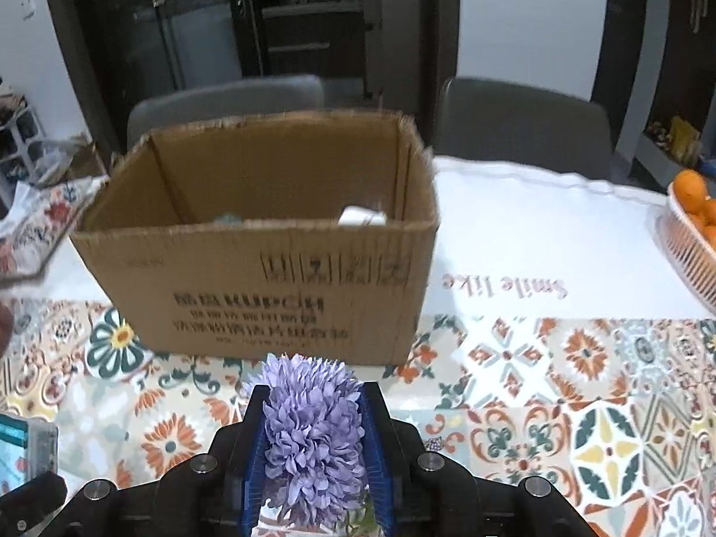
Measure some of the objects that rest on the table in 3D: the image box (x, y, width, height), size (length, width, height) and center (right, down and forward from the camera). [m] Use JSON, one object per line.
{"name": "cardboard box", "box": [73, 112, 365, 252], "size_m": [0.238, 0.154, 0.150], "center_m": [-0.074, -0.022, 0.282]}

